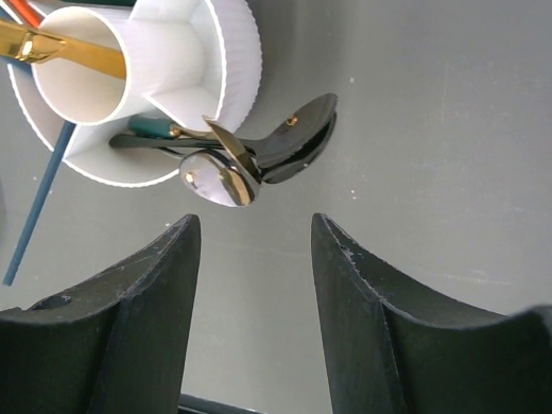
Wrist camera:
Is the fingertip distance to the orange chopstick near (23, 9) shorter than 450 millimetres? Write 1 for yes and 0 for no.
1
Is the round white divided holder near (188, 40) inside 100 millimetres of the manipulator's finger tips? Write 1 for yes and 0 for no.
0
